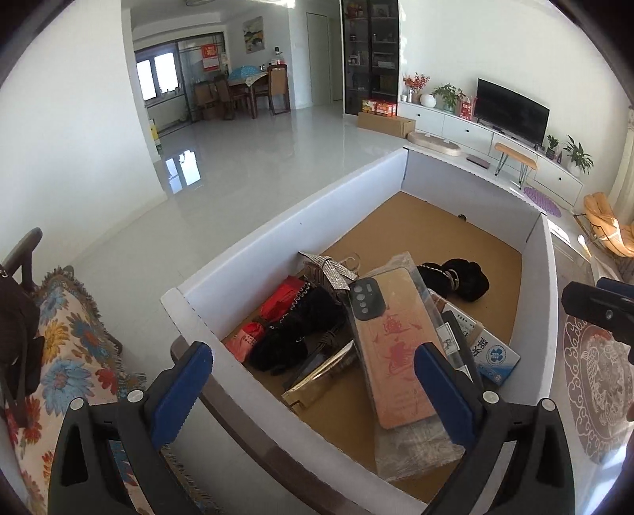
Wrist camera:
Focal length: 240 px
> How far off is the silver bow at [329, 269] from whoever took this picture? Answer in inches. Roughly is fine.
10 in or so.
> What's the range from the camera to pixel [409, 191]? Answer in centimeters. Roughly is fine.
44 cm.
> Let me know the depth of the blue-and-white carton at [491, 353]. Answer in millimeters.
188 mm, roughly.
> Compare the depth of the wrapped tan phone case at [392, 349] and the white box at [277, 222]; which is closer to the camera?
Should be the wrapped tan phone case.
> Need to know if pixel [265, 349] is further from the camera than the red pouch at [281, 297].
No.
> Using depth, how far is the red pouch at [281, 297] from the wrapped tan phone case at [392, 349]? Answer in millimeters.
The distance is about 125 mm.
